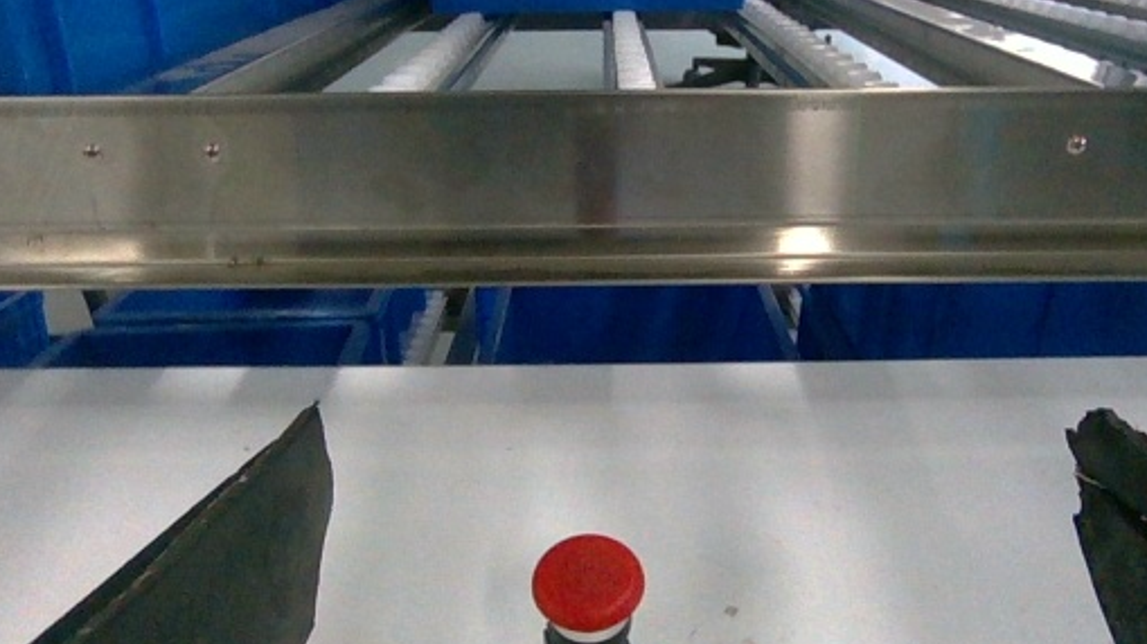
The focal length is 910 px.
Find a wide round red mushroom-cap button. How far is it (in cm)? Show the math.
Position in the image: (587, 586)
Edge pixels: (532, 583), (643, 583)
Apparent size = 643 - 532 = 111 px
Real size ≈ 3.7 cm
Distance from the camera = focal length · real size / apparent size = 910 · 3.7 / 111 = 30.3 cm
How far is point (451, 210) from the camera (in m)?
0.433
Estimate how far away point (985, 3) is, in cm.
110.6
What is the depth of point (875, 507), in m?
0.434
